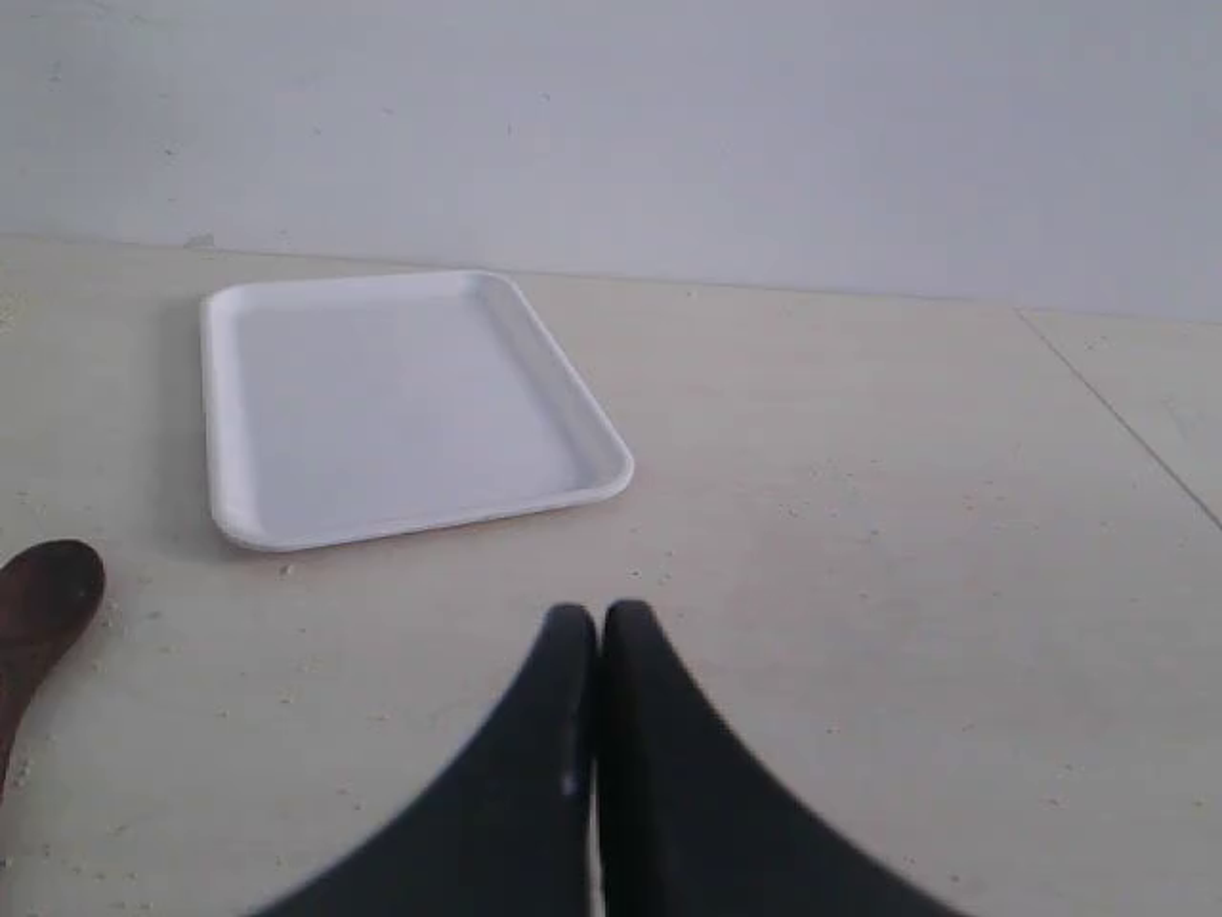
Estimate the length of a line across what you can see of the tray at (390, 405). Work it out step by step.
True span ≈ 19.9 cm
Opposite edges: (205, 421), (592, 396)
Apparent span = √((592 − 205)² + (421 − 396)²) = 388 px
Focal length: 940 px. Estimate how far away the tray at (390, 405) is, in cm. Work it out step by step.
Depth = focal length × true span / apparent span = 940 × 19.9 / 388 = 48.2 cm
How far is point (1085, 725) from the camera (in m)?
0.367
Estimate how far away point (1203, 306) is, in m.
0.716
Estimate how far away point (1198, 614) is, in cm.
42.9
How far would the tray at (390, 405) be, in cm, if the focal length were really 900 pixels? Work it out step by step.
Depth = focal length × true span / apparent span = 900 × 19.9 / 388 = 46.2 cm
